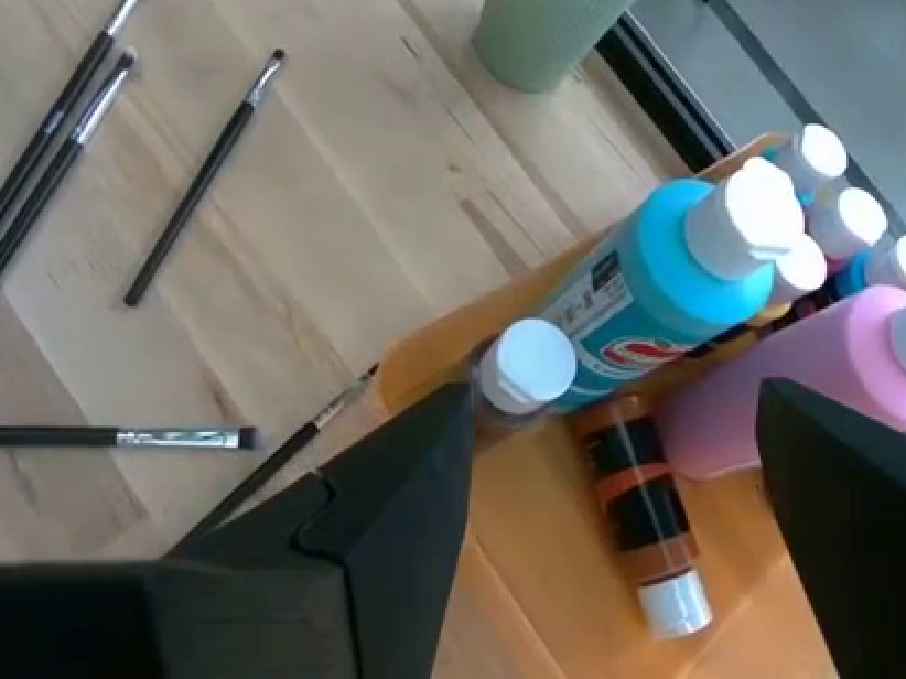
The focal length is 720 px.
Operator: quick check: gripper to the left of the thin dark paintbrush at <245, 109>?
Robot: Nope
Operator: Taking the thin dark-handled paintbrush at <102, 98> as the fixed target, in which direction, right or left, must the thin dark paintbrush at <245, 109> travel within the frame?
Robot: left
